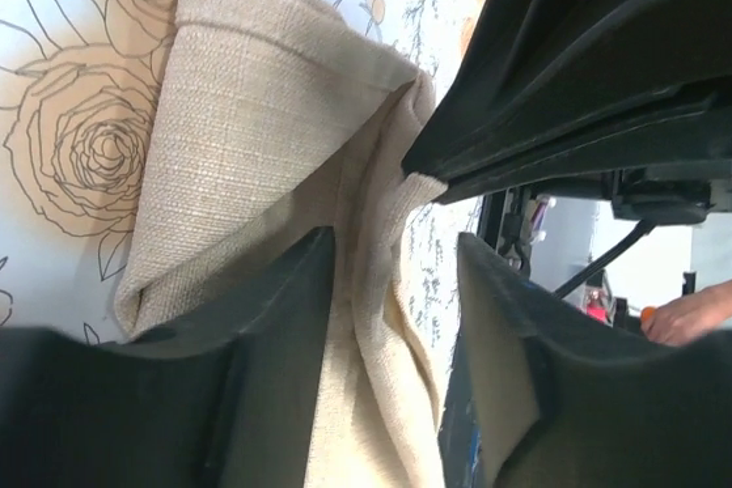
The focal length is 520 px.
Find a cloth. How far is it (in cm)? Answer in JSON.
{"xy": [291, 115], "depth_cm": 11.8}
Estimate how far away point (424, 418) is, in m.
0.196
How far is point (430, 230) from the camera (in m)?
0.257
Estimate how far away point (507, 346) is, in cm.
8.1
